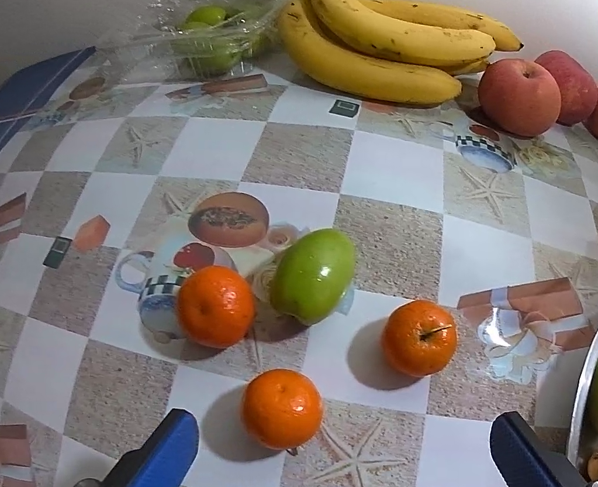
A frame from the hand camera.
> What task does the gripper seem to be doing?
Probably reaching to pick up fruit
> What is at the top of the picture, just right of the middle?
A bunch of yellow bananas
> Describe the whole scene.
A table with a checked, beach-themed cover holds several kinds of fruit. Three small orange citrus fruits and a smooth green fruit lie in the middle, with bananas, reddish apples and a clear plastic bag of green fruit at the back. Two dark gripper tips show at the bottom, and the rim of a metal container is at the right edge.
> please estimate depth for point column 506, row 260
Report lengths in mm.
approx. 200 mm
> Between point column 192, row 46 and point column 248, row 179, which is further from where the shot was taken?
point column 192, row 46
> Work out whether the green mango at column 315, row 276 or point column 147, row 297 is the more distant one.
point column 147, row 297
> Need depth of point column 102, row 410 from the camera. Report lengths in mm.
approx. 166 mm
